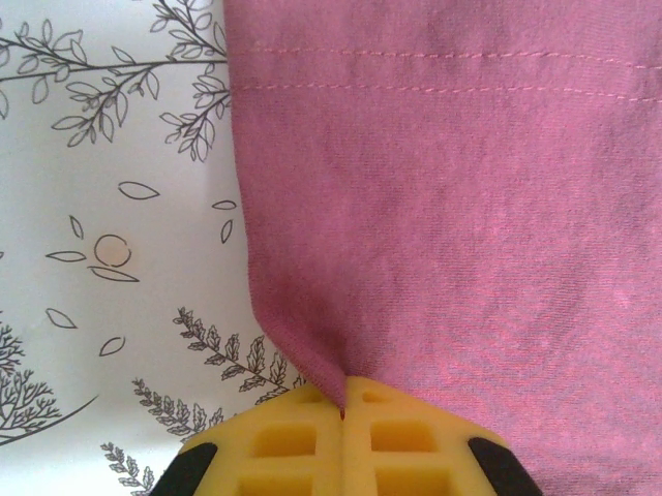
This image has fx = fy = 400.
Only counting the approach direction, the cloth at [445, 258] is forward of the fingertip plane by 0.7 cm.
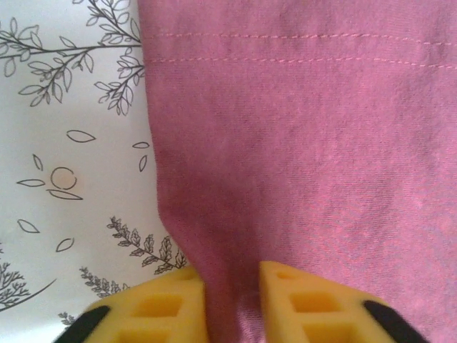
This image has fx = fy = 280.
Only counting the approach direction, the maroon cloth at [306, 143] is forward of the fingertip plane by 1.0 cm.
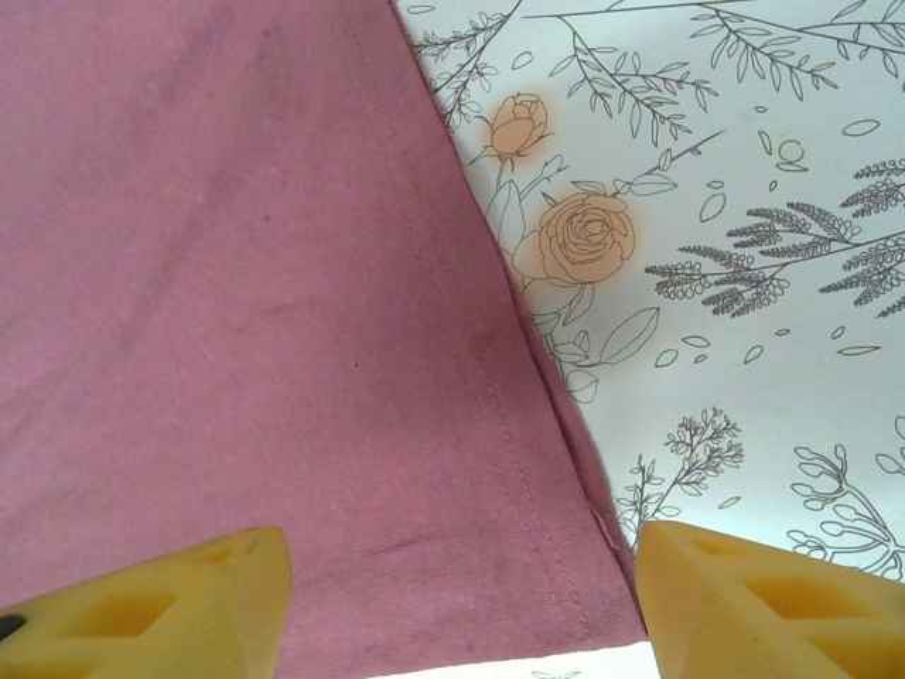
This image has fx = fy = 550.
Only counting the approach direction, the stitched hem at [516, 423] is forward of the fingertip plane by 6.2 cm.
